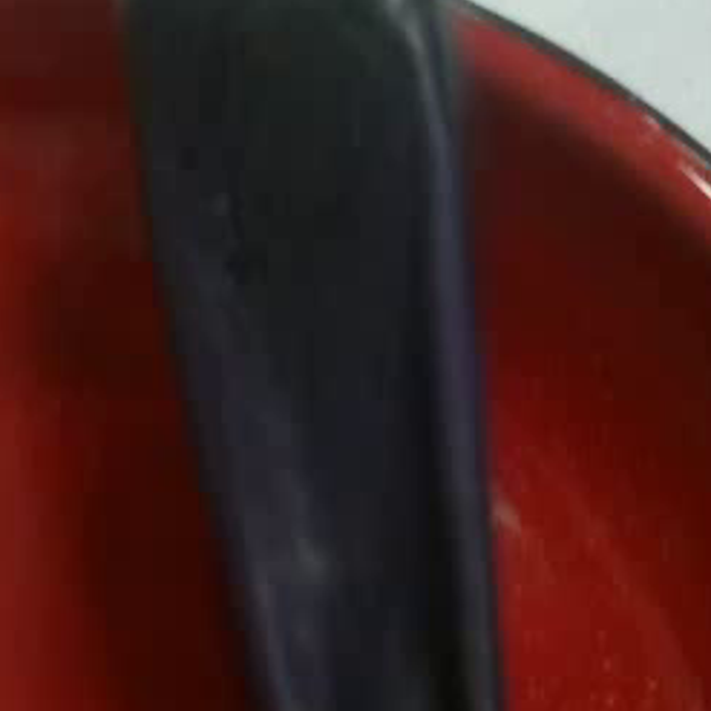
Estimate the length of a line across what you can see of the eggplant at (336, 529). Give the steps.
True size ≈ 3.1 cm
Edges: (228, 544), (491, 509)
Size in the image = sqrt((491 - 228)^2 + (544 - 509)^2) = 265 px
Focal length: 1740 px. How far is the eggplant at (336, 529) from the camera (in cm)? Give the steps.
Distance = focal length * true size / size in the image = 1740 * 3.1 / 265 = 20.4 cm
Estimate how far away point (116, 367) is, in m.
0.257
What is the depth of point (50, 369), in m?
0.258
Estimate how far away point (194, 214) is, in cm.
19.9
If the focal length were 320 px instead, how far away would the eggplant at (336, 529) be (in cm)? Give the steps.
Distance = focal length * true size / size in the image = 320 * 3.1 / 265 = 3.7 cm
